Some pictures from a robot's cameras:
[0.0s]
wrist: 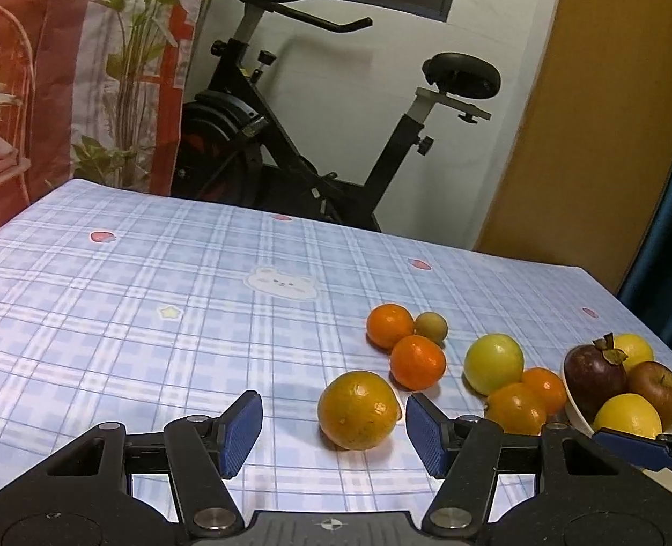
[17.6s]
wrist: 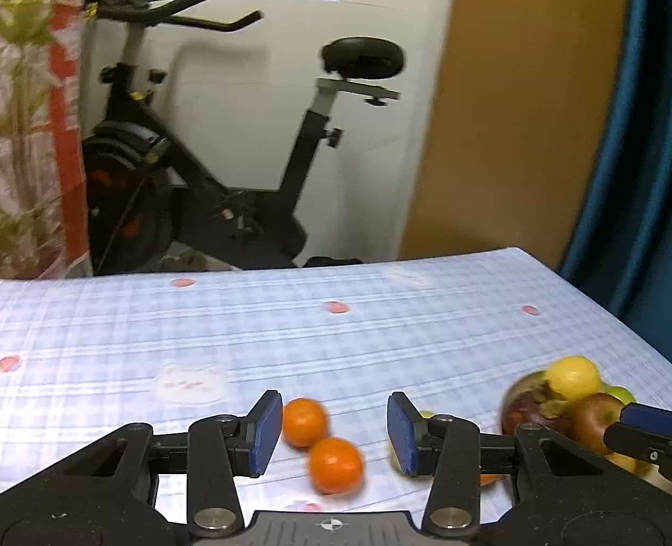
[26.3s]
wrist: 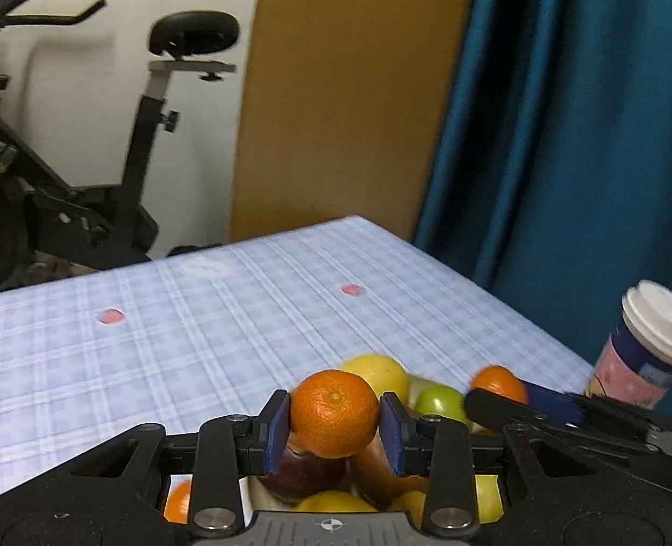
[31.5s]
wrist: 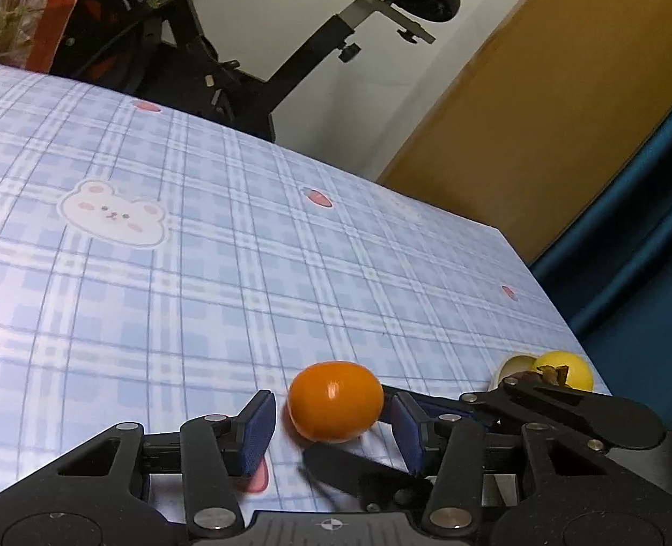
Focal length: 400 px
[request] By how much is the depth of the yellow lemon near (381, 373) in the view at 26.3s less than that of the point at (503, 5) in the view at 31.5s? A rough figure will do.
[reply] 626 mm
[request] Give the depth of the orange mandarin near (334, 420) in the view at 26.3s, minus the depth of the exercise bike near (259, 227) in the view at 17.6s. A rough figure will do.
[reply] -951 mm
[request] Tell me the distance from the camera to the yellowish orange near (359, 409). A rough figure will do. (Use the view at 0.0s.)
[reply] 191 mm
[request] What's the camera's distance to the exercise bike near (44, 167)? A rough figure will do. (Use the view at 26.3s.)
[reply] 800 mm
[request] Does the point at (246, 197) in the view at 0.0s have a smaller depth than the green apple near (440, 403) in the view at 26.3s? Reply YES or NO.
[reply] NO
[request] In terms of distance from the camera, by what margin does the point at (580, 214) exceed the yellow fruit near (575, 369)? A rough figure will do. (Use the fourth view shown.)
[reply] 359 mm
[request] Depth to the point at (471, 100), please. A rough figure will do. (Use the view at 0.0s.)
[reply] 1133 mm
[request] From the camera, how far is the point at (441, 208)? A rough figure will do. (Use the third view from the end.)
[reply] 674 mm
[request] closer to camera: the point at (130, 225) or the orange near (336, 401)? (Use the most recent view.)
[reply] the orange near (336, 401)
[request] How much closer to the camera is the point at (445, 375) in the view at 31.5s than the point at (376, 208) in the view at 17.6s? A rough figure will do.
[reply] 1065 mm
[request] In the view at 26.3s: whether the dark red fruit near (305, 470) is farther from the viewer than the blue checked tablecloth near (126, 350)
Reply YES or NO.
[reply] NO
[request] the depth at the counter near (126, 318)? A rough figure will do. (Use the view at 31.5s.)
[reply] 158 mm
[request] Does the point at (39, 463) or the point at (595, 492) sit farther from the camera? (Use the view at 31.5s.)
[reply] the point at (39, 463)
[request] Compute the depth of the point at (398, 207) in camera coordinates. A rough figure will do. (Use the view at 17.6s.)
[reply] 1313 mm
